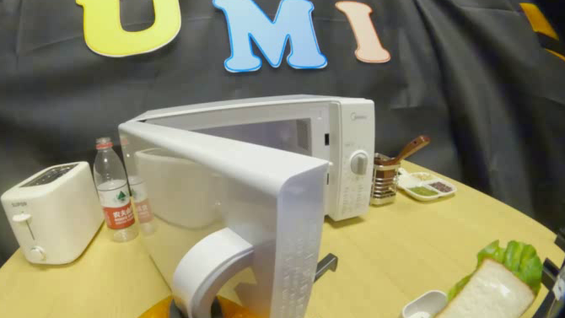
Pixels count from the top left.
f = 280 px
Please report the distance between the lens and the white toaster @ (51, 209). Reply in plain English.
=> It's roughly 329mm from the lens.
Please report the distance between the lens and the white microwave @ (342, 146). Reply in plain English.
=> It's roughly 486mm from the lens.
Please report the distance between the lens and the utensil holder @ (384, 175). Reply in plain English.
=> It's roughly 617mm from the lens.
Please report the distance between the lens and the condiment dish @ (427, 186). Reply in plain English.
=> It's roughly 697mm from the lens.
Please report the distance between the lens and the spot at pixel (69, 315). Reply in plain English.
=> It's roughly 232mm from the lens.
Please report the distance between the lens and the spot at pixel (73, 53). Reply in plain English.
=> It's roughly 548mm from the lens.
